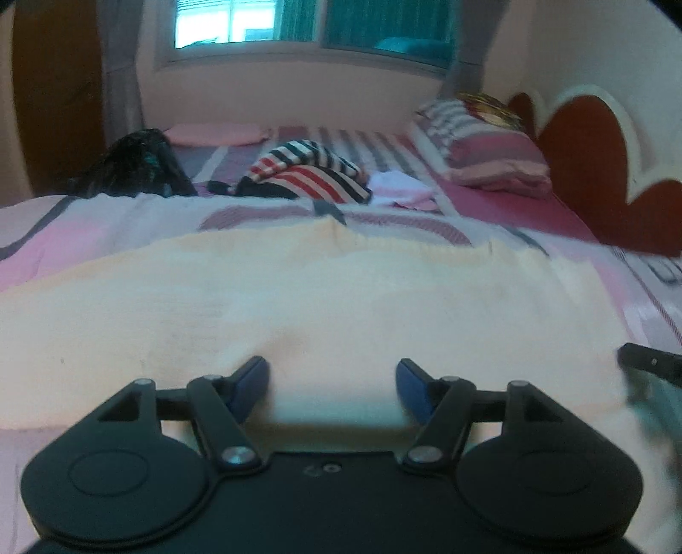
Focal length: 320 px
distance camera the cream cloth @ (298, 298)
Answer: 8.1 inches
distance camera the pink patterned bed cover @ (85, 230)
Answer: 9.3 inches
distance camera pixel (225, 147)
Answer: 49.0 inches
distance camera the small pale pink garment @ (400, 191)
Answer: 36.2 inches
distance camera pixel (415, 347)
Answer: 7.3 inches
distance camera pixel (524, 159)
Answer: 41.9 inches
